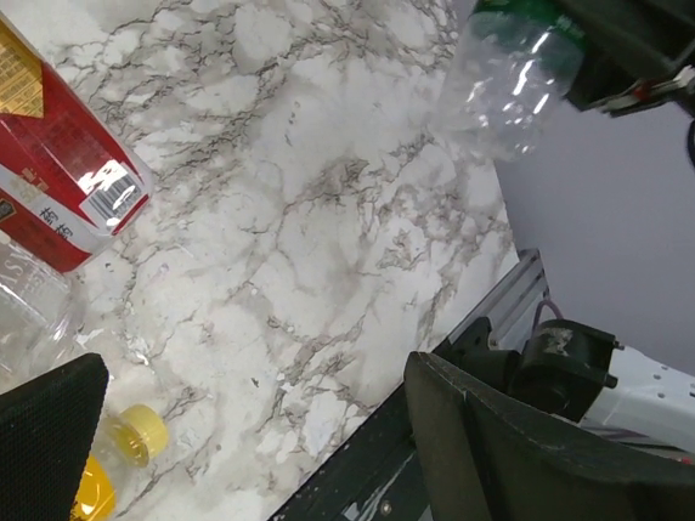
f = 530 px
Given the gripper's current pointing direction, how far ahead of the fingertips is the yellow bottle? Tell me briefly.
Looks like 41 mm.
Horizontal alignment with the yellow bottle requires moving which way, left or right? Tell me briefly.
Going by the photo, left.
